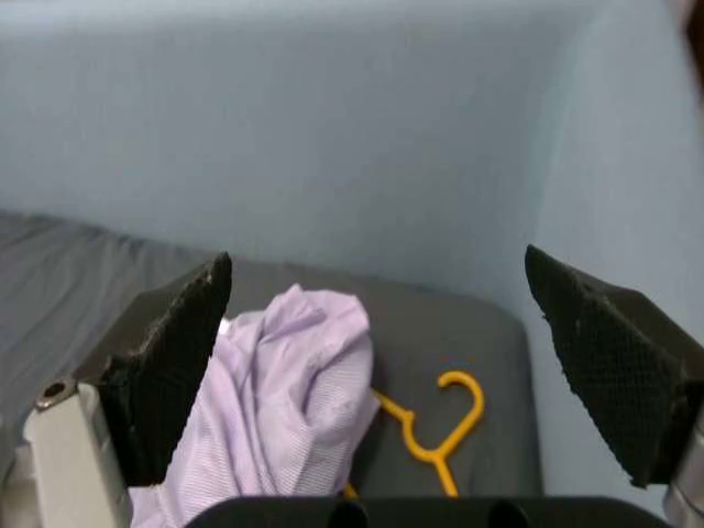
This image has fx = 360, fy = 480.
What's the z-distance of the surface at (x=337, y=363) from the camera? 15.1 inches
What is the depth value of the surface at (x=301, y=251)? 28.2 inches
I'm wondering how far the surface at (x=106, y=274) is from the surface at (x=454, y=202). 27.3 inches
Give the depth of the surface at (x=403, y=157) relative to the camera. 22.2 inches
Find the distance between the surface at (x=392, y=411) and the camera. 17.6 inches
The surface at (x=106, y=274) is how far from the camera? 28.7 inches
